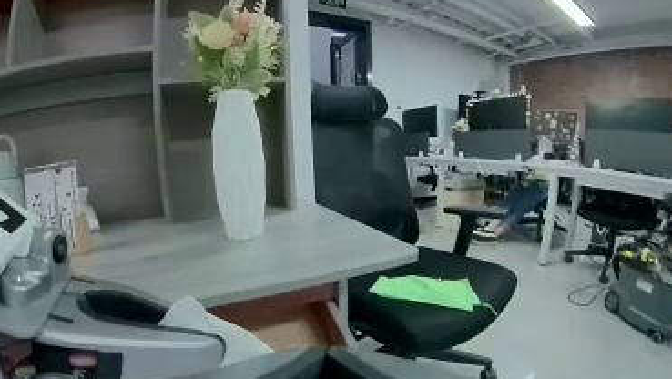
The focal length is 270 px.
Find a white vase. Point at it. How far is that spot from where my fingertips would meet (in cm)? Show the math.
Where the fingertips would meet: at (307, 349), depth ≈ 10.7 cm
White vase: at (239, 163), depth ≈ 35.9 cm
Forward = object depth − fingertip depth = 35.9 − 10.7 = 25.2 cm
Right of the fingertips ≈ -10.7 cm
Down from the fingertips ≈ -13.0 cm
Distance = √(forward² + right² + down²) = √(25.2² + (-10.7)² + (-13.0)²) = 30.3 cm
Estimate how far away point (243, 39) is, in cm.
29.6
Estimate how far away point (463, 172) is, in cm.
273.9
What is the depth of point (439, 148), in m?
2.842
